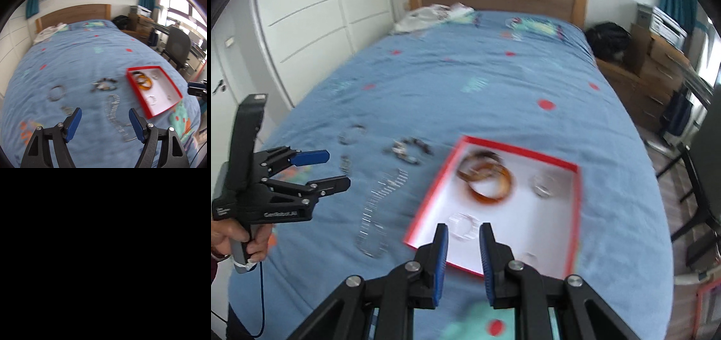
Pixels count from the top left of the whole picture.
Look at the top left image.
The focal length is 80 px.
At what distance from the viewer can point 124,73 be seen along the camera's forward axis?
1.060 ft

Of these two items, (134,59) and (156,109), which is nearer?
(156,109)

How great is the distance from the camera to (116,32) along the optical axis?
30.43 inches

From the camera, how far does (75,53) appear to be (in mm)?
423

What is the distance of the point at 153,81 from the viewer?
12.31 inches

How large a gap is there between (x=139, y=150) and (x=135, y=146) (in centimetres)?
1.9

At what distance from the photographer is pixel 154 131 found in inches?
2.39

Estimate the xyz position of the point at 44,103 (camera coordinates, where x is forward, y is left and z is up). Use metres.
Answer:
(0.227, 0.224, -0.059)

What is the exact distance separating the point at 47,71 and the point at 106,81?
31.1 centimetres

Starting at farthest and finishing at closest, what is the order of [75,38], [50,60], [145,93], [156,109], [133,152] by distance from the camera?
[75,38], [50,60], [145,93], [156,109], [133,152]

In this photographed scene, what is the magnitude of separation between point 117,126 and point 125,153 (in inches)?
3.33

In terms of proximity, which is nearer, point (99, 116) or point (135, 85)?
point (99, 116)

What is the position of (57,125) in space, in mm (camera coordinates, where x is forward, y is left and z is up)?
(68, 51, -41)

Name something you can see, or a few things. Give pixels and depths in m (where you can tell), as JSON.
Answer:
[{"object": "twisted silver hoop", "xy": [151, 100]}, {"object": "silver bangle", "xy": [56, 93]}, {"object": "red box", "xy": [154, 67], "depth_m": 0.327}, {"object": "rhinestone strand", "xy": [112, 107]}, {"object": "office chair", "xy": [178, 43]}, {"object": "beaded bracelet", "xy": [104, 85]}]

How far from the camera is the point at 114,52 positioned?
0.441 metres

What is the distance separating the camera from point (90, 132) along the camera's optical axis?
195 millimetres

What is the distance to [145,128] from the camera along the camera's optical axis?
6.8 cm

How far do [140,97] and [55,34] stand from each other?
1301mm
